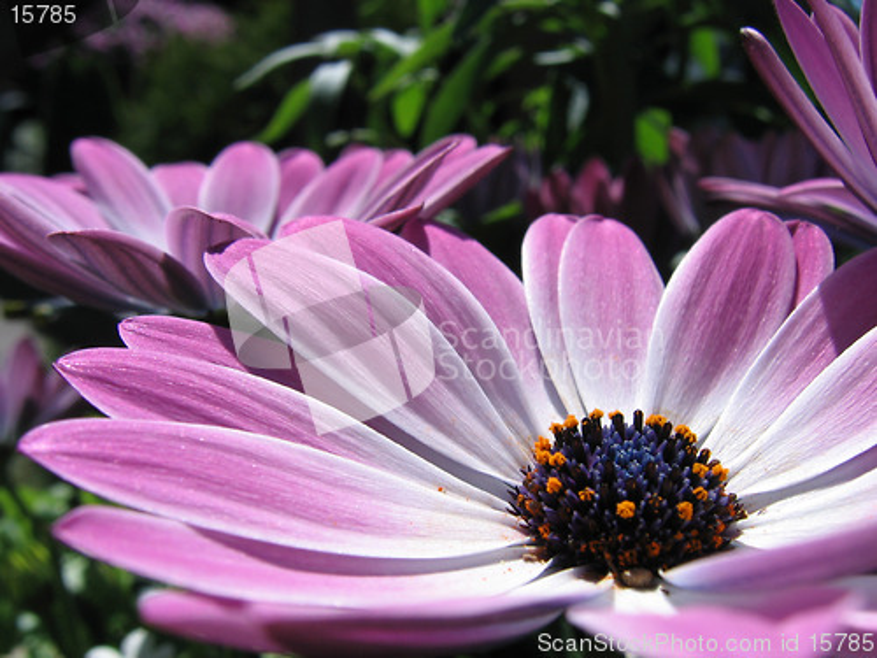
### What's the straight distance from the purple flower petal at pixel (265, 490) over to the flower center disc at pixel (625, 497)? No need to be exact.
3 centimeters

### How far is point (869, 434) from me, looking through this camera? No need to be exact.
9 centimeters

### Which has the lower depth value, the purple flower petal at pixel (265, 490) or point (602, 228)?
the purple flower petal at pixel (265, 490)

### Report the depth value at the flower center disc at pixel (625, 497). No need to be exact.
10 centimeters

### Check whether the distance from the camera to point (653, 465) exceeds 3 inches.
yes

